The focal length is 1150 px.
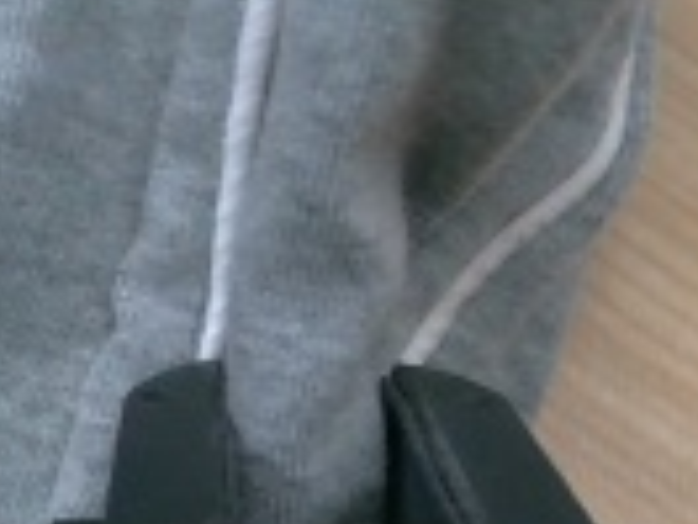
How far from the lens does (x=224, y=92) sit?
0.11m

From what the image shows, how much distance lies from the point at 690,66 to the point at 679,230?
0.02m

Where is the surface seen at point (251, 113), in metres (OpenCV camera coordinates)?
(-0.009, -0.014, 0.109)

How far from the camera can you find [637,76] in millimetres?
134

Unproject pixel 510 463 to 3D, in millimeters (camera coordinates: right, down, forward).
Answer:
(11, 15, 84)

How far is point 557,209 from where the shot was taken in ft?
0.37

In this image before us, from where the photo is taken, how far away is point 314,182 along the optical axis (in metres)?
0.10

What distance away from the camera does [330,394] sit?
3.76 inches

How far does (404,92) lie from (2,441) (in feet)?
0.15

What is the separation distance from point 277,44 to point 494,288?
3.1 cm

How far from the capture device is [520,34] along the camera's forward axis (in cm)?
10.9

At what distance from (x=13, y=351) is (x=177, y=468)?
3.0 centimetres

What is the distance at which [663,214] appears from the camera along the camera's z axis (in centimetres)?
13.2

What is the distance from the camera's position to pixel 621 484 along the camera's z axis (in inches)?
4.71

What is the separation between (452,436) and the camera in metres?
0.09

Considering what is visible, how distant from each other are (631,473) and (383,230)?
0.04m

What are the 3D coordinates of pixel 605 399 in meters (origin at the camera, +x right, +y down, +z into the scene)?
(0.026, 0.015, 0.124)
